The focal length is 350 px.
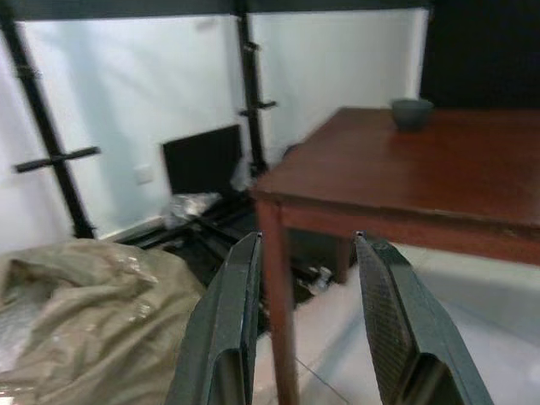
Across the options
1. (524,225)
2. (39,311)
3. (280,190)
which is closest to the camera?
(524,225)

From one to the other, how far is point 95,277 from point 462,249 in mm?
804

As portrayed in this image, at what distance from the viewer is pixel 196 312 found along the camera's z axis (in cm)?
7.9

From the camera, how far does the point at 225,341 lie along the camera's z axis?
2.70 inches

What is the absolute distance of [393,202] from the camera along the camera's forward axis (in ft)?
1.69

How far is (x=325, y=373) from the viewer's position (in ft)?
3.30

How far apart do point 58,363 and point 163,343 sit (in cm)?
19.7

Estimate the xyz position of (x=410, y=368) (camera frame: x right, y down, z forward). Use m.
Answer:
(0.028, 0.034, 0.069)

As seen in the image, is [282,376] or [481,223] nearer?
[481,223]

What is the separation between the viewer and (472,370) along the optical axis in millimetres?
64

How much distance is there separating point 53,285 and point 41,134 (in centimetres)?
54.8

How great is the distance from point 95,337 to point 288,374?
421 mm

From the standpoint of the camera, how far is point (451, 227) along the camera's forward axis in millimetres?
490

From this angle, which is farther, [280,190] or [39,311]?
[39,311]

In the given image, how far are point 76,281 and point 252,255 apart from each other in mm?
886

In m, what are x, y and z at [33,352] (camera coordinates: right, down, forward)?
(-0.458, 0.291, 0.671)

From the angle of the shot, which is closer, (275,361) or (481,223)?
(481,223)

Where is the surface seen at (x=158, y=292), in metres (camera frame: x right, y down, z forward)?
(-0.258, 0.209, 0.802)

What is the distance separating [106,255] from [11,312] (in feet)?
0.74

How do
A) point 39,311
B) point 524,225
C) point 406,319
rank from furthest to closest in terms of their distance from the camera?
point 39,311 > point 524,225 > point 406,319

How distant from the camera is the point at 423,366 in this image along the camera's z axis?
6.7 cm

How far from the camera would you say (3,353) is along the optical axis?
0.69 metres

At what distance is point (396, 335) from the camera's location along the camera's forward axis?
74mm
